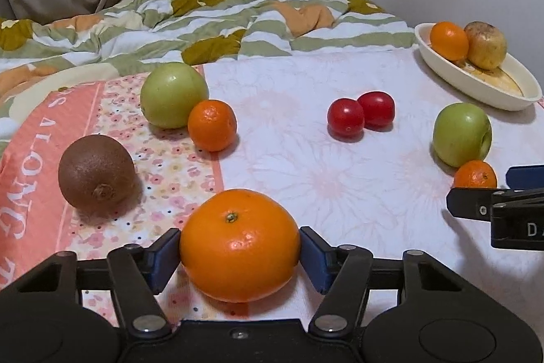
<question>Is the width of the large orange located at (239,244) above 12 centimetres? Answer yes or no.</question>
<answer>no</answer>
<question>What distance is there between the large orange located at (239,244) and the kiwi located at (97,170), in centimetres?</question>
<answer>about 10.2 centimetres</answer>
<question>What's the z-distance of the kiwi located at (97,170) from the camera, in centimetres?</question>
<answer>about 17.1 centimetres</answer>
